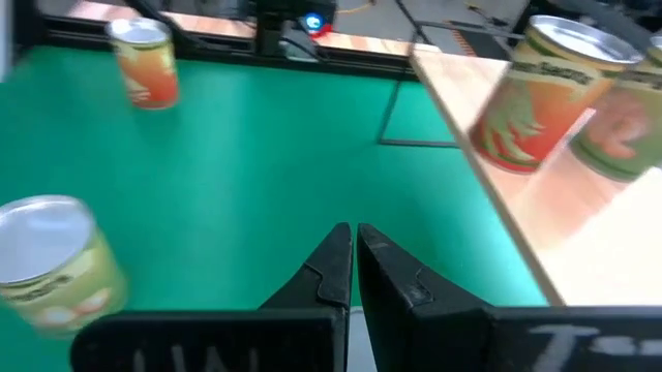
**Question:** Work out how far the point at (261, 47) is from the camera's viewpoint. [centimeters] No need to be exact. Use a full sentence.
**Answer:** From the viewpoint of this photo, the point at (261, 47) is 58 cm away.

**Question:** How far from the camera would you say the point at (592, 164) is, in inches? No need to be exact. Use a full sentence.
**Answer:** Looking through the camera, the point at (592, 164) is about 12 in away.

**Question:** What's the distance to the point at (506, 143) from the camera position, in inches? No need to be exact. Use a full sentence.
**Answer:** The depth of the point at (506, 143) is 10 in.

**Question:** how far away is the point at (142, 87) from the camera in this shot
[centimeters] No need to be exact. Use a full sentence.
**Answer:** The range from the camera to the point at (142, 87) is 44 cm.

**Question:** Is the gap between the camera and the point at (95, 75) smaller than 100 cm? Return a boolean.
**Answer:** true

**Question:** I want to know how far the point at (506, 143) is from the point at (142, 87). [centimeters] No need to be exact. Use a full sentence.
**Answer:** The Euclidean distance from the point at (506, 143) to the point at (142, 87) measures 43 cm.

